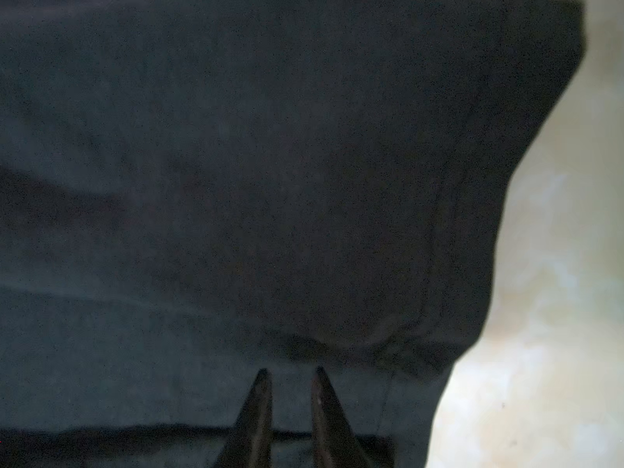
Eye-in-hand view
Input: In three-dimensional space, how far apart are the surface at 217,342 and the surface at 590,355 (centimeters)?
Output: 15.8
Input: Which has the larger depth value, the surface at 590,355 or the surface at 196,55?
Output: surface at 590,355
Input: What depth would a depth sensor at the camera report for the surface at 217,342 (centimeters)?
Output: 10.5
